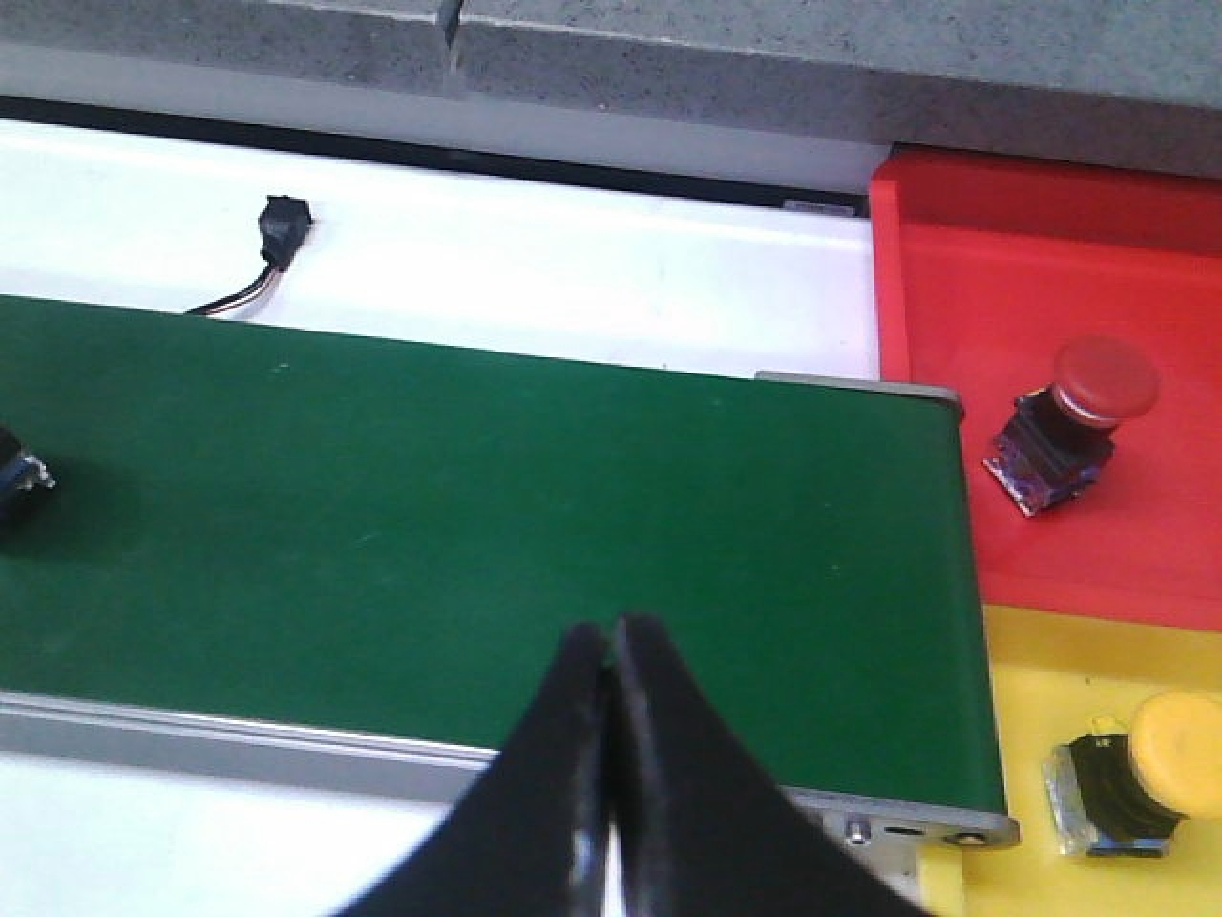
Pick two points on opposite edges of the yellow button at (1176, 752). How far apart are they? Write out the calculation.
Physical span: about 3.6 cm
Edge pixels: (1176, 692), (1176, 810)
Span in the image = 810 - 692 = 118 px
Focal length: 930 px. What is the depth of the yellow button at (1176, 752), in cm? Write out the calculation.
Depth = focal length * physical span / span in the image = 930 * 3.6 / 118 = 28.4 cm
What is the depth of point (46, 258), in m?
0.46
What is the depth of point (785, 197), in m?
0.50
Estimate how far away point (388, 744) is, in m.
0.27
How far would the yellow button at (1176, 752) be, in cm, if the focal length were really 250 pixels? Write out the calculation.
Depth = focal length * physical span / span in the image = 250 * 3.6 / 118 = 7.6 cm
